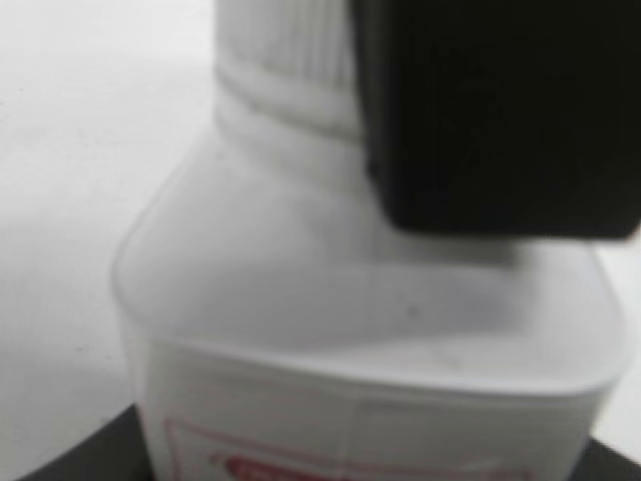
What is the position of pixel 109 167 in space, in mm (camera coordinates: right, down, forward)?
(-97, -26, 228)

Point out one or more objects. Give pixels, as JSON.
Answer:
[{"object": "cap", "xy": [285, 51]}, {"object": "bottle", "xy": [371, 332]}]

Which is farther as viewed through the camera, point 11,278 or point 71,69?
point 71,69

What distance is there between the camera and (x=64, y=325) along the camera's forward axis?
158 millimetres

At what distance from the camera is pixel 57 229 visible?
0.630ft

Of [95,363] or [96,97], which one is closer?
[95,363]

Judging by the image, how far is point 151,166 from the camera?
0.759 feet

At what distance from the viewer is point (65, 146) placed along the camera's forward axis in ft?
0.783

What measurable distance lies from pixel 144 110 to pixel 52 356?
162 millimetres

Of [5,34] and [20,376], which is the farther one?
[5,34]

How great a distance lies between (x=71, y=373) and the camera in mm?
144

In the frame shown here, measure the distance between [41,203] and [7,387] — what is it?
8.8cm

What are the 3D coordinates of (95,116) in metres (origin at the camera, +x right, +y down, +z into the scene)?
(-0.119, -0.057, 0.264)

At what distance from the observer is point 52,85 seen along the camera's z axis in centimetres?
28.8

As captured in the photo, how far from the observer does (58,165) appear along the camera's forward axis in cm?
22.6

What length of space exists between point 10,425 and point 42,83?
22.2cm

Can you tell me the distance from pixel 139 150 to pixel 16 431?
143mm

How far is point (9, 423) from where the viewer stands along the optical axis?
0.131m
